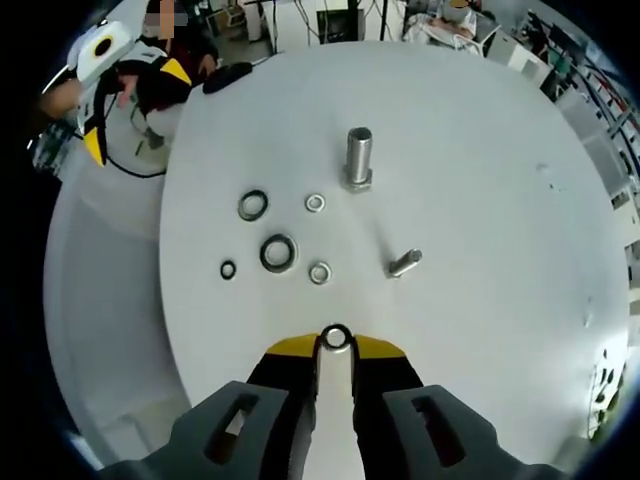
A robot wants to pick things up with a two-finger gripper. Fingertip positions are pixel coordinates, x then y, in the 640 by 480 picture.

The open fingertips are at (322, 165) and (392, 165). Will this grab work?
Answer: Yes

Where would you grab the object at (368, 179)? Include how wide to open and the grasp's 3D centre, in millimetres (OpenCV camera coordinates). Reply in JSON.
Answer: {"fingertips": [[331, 148], [387, 161]], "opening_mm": 52, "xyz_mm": [27, -78, 175]}

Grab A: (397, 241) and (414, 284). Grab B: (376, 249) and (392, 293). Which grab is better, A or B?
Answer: A

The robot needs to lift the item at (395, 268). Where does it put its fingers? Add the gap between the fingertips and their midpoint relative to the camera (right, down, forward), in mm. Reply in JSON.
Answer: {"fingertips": [[388, 263], [418, 264]], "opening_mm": 25, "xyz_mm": [57, 16, 153]}

